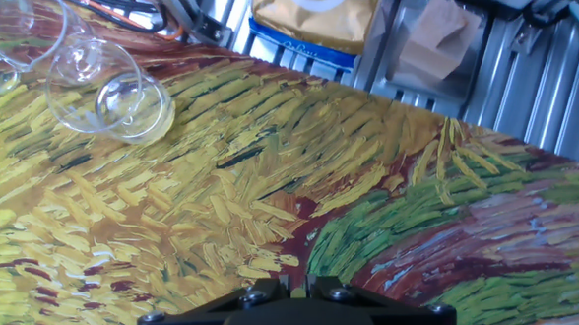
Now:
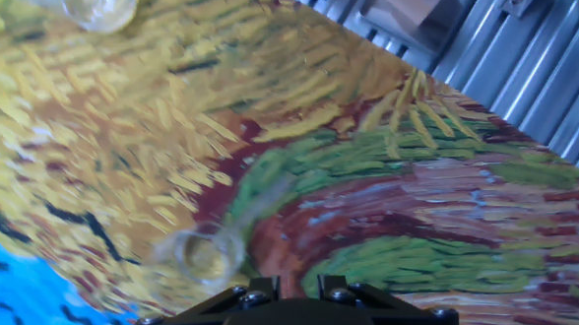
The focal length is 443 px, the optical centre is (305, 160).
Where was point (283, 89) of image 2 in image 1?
[328, 161]
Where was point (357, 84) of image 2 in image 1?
[397, 142]
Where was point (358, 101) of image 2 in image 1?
[402, 158]
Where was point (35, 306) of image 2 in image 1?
out of view
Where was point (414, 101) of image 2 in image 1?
[453, 148]
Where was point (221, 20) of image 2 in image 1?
[257, 110]
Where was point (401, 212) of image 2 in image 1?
[470, 255]
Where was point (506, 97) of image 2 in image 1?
[536, 126]
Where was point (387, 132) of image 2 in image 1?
[436, 181]
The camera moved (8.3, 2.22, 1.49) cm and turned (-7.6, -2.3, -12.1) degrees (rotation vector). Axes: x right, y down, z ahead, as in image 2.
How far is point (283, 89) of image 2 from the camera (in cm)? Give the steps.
Same point in image 1: (328, 161)
Lens distortion: small
Without the rotation = (328, 161) rotated by (7.6, 2.3, 12.1) degrees = (352, 109)
Parallax in x = 352 − 283 = 69 px
Pixels from centre = 352 − 305 = 47 px
Depth = (focal length × move right − pixels from centre × move ahead) ÷ parallax = (443 × 8.3 − 47 × 1.49) ÷ 69 = (3676.9 − 70.03) ÷ 69 = 3606.87 ÷ 69 = 52.3 cm
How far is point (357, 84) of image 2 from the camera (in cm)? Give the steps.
Same point in image 1: (397, 142)
Lens distortion: small
Without the rotation = (397, 142) rotated by (7.6, 2.3, 12.1) degrees = (425, 105)
Parallax in x = 425 − 357 = 68 px
Pixels from centre = 425 − 305 = 120 px
Depth = (focal length × move right − pixels from centre × move ahead) ÷ parallax = (443 × 8.3 − 120 × 1.49) ÷ 68 = (3676.9 − 178.8) ÷ 68 = 3498.1 ÷ 68 = 51.4 cm
